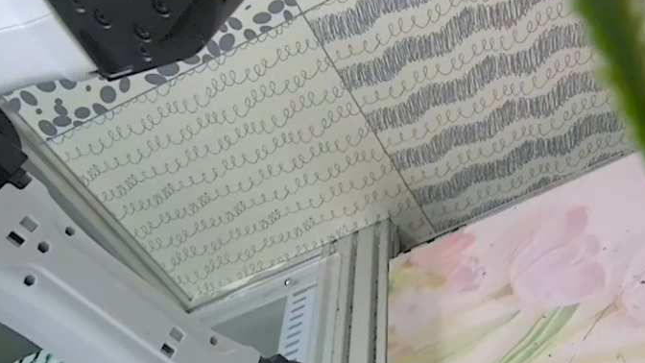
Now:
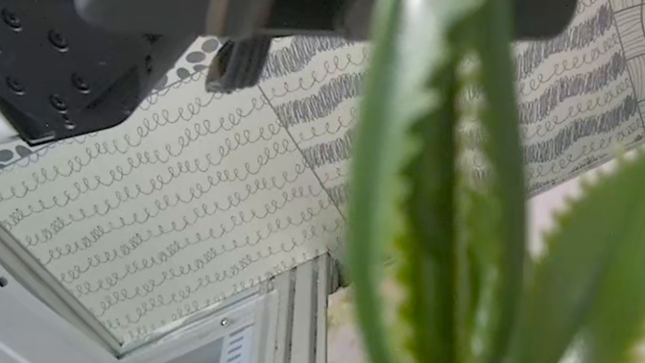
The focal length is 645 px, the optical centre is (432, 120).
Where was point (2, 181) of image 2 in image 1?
[80, 137]
